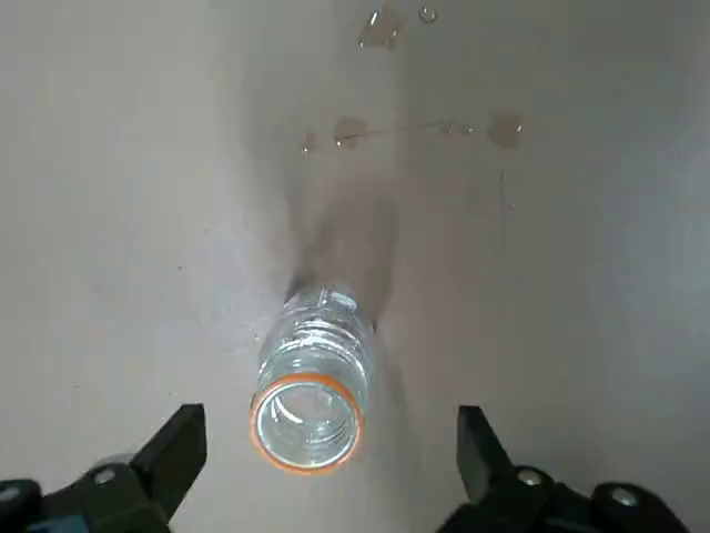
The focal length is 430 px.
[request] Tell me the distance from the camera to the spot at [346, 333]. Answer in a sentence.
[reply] From the viewpoint of this photo, the spot at [346, 333] is 8.4 inches away.
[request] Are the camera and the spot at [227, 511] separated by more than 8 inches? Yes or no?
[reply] yes
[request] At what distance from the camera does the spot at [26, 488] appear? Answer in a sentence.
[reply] From the lens, the spot at [26, 488] is about 3.7 inches away.
